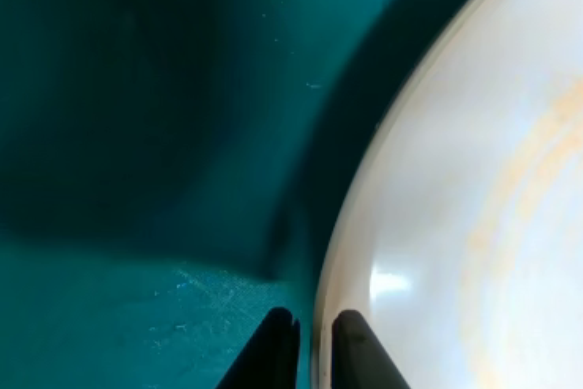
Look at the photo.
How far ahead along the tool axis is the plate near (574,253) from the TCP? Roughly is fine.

Roughly 2 cm ahead of the tips.

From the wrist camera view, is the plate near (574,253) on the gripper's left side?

Nope

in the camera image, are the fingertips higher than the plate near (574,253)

Nope.

